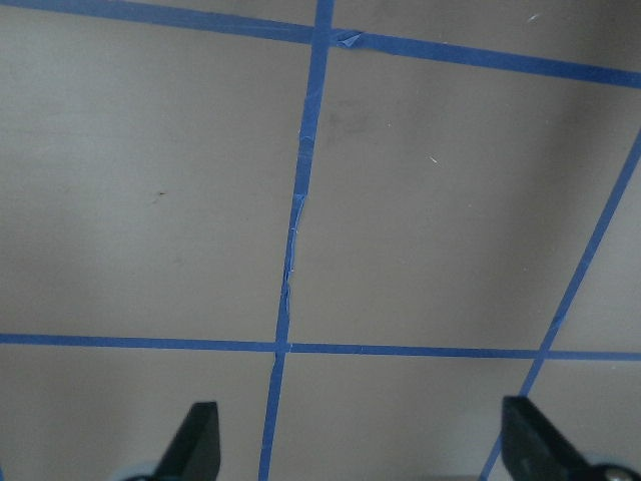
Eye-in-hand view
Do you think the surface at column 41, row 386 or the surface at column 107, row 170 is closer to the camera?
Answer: The surface at column 107, row 170 is closest.
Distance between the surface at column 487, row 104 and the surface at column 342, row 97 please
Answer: ~0.096 m
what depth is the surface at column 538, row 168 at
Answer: 0.328 m.
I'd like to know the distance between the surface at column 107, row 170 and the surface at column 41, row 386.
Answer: Approximately 0.201 m.
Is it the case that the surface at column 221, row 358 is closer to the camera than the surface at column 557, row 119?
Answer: No.
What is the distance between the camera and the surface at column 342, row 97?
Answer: 0.290 m, roughly.
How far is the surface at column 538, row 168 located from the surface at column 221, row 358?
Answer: Estimated: 0.281 m.
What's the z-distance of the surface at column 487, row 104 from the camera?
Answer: The depth is 0.302 m.
